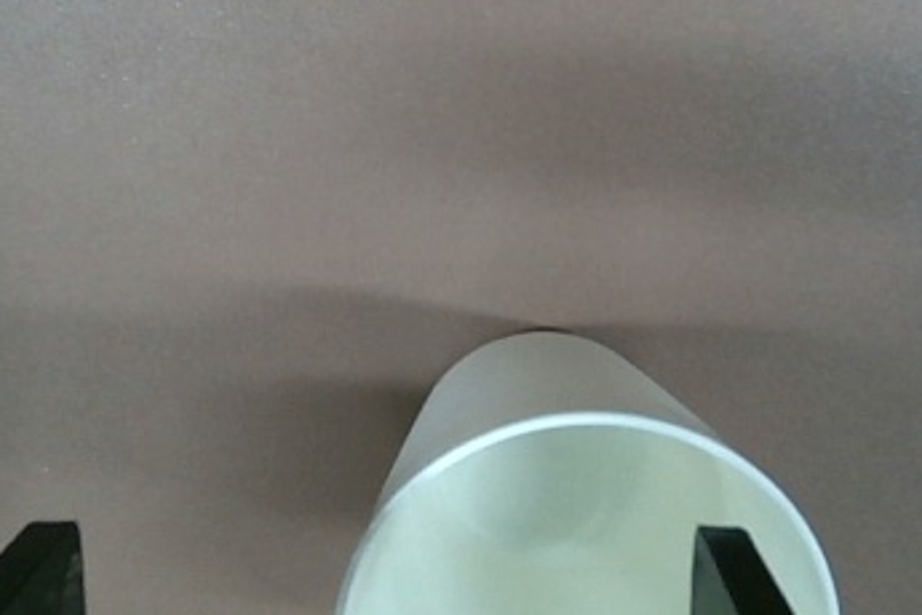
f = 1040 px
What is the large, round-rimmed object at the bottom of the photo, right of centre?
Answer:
A pale cup
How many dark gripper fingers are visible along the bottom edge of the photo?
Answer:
Two
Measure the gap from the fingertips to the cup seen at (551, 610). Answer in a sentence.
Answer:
The cup seen at (551, 610) is 2.9 inches away.
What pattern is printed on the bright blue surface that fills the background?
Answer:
The background surface is not bright blue but a plain greyish brown, with no printed pattern.
